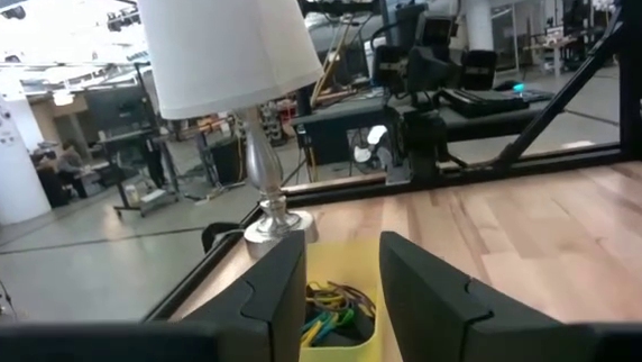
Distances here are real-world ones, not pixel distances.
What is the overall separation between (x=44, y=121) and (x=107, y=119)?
1.253 m

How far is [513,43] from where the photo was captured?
3.518 metres

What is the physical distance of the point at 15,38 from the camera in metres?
3.899

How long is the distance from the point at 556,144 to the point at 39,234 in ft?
12.817

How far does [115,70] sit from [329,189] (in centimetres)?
465.6

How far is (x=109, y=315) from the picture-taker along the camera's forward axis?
1824mm

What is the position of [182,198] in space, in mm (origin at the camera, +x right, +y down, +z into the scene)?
(-1267, 159, 3279)

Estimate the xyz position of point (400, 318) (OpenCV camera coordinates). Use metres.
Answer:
(0.019, 0.033, 0.088)

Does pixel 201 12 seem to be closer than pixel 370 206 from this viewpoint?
Yes

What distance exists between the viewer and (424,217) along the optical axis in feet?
1.494

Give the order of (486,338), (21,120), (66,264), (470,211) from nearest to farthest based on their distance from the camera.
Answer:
(486,338)
(470,211)
(66,264)
(21,120)

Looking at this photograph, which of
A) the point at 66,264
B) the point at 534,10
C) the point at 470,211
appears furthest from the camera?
the point at 534,10

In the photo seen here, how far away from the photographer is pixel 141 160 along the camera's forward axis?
368.7 centimetres

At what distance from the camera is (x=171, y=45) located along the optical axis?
40.7 centimetres

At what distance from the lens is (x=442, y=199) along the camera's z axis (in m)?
0.488

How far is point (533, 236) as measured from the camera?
37.4 cm

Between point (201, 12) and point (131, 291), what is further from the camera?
point (131, 291)

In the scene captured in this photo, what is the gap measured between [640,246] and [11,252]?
3867 mm

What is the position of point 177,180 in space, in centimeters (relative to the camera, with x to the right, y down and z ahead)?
(-153.3, -0.6, 384.2)

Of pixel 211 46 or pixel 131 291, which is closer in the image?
pixel 211 46

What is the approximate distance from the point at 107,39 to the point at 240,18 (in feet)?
15.557

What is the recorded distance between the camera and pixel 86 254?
8.387 feet

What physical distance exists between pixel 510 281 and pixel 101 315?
209.4 centimetres
